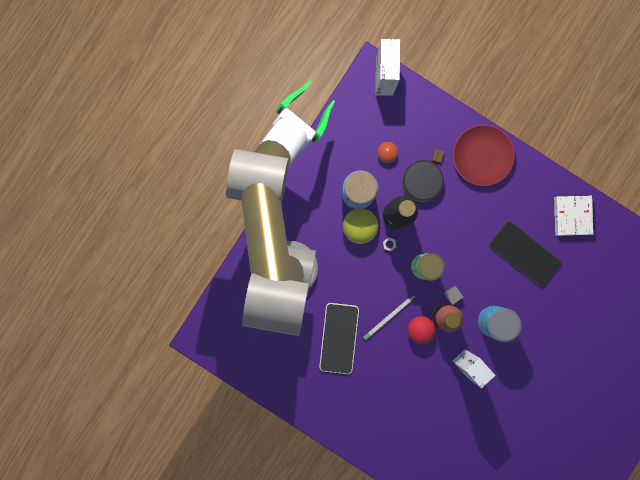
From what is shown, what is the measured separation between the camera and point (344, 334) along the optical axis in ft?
6.211

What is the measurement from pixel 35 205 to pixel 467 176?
1.349 m

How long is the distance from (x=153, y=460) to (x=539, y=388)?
122.0 cm

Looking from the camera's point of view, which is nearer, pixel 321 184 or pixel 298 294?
pixel 298 294

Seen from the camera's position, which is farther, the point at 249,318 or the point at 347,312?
the point at 347,312

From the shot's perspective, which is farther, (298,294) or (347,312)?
(347,312)

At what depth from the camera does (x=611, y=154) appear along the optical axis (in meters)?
2.630

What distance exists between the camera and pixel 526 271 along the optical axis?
6.220ft

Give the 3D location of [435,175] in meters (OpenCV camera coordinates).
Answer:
(0.238, -0.133, 1.874)

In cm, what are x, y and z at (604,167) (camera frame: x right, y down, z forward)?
(82.4, -21.0, 262.9)

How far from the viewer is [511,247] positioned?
1.897 meters

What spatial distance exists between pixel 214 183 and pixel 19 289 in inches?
25.21

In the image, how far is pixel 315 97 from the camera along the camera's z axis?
263.5 cm

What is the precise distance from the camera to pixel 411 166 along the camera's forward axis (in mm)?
1875

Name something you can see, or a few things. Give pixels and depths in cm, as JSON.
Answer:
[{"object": "bowl", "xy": [483, 155], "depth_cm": 190.6}, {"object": "box", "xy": [573, 215], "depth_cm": 188.2}]

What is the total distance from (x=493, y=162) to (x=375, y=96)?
11.18 inches

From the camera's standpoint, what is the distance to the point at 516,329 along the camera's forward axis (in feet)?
5.838

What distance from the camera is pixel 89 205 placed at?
8.621 feet
